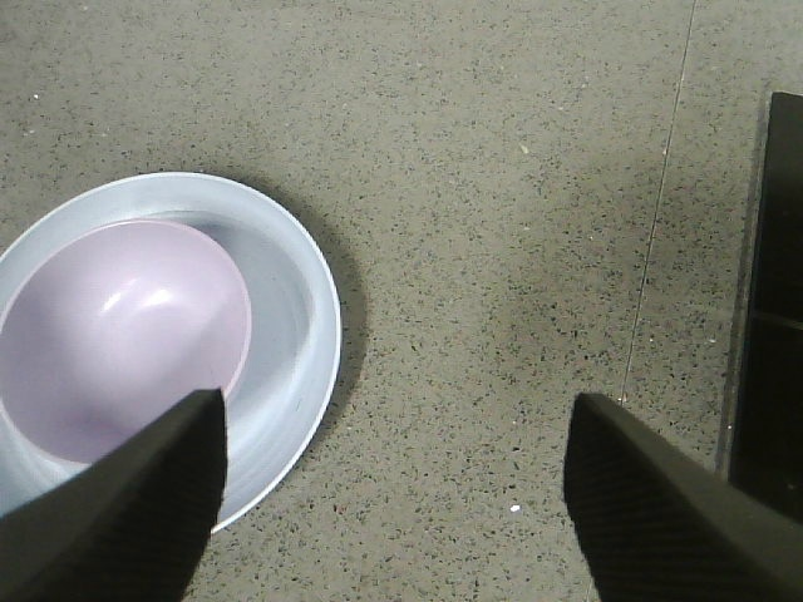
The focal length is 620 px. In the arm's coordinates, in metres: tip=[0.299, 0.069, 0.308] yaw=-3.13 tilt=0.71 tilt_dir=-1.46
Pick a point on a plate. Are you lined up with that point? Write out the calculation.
Plate: pixel (277, 408)
Going straight down, the gripper lands at: (427, 479)
Offset right in the picture: about -0.086 m
Offset up in the picture: about 0.038 m
Picture right, in the arm's axes = (cos(yaw), sin(yaw)) = (cos(-3.13), sin(-3.13)) = (-1.000, -0.012)
Picture up, in the arm's axes = (-sin(yaw), cos(yaw)) = (0.012, -1.000)
Move = offset right * picture right + offset up * picture up = -0.086 * (-1.000, -0.012) + 0.038 * (0.012, -1.000) = (0.086, -0.037) m
Goal = tip + move = (0.299, 0.069) + (0.086, -0.037) = (0.385, 0.032) m
Distance to move = sqrt(0.086^2 + (-0.037)^2) = 0.094 m
Lined up (within 0.02 m)? 0.094 >= 0.02, so no
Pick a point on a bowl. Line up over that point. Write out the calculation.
Bowl: pixel (129, 320)
Going straight down, the gripper lands at: (427, 479)
Offset right in the picture: about -0.180 m
Offset up in the picture: about 0.090 m
Picture right, in the arm's axes = (cos(yaw), sin(yaw)) = (cos(-3.13), sin(-3.13)) = (-1.000, -0.012)
Picture up, in the arm's axes = (-sin(yaw), cos(yaw)) = (0.012, -1.000)
Move = offset right * picture right + offset up * picture up = -0.180 * (-1.000, -0.012) + 0.090 * (0.012, -1.000) = (0.181, -0.088) m
Goal = tip + move = (0.299, 0.069) + (0.181, -0.088) = (0.480, -0.019) m
Distance to move = sqrt(0.181^2 + (-0.088)^2) = 0.201 m
Lined up before the move (within 0.02 m)? 0.201 >= 0.02, so no
